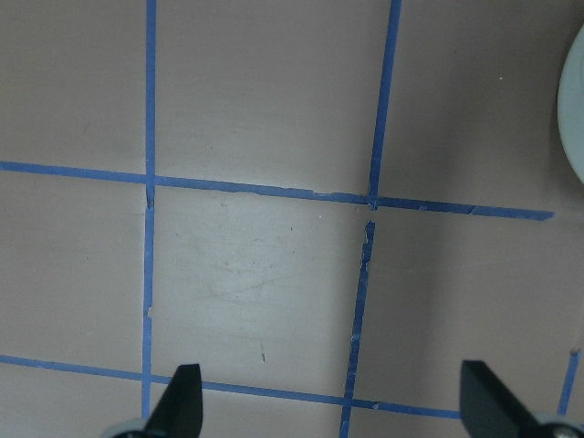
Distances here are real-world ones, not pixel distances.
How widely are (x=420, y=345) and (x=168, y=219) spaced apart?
1.053ft

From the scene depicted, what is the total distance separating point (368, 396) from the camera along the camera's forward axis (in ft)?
1.654

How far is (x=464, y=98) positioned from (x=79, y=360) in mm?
537

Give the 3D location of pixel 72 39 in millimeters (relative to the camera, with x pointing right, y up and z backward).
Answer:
(-233, 190, -443)

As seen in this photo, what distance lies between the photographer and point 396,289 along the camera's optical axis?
18.68 inches

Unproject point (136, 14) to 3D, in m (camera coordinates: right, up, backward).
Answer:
(-0.162, 0.212, -0.433)

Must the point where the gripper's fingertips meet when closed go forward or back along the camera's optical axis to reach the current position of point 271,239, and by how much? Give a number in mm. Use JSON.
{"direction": "forward", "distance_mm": 313}

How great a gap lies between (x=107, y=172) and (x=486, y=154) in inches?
16.08

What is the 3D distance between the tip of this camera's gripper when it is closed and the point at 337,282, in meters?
0.320

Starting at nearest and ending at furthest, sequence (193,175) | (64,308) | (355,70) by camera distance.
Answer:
(355,70) < (193,175) < (64,308)

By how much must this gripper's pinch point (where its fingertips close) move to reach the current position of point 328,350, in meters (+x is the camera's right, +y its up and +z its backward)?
(0.027, -0.095, -0.336)

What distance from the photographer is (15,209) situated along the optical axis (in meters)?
0.487

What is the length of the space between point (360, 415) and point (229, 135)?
363 millimetres

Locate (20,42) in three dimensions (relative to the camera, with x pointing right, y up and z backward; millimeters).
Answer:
(-291, 189, -447)

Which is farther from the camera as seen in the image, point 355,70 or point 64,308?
point 64,308

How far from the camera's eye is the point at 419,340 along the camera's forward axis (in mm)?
485

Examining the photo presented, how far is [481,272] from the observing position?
46.3 cm

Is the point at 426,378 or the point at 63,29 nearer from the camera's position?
the point at 63,29

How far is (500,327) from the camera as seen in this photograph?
474 mm

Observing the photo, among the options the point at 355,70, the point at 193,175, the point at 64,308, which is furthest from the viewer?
the point at 64,308

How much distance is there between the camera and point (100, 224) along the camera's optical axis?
0.484 meters

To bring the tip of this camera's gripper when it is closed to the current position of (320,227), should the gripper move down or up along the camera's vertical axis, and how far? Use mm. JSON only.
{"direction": "up", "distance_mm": 50}

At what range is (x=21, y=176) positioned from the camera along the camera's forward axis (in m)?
0.478

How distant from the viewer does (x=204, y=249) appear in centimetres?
48.1

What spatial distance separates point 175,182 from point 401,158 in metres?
0.245

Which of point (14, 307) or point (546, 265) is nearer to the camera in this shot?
point (546, 265)

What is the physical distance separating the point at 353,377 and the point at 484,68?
36.6 centimetres
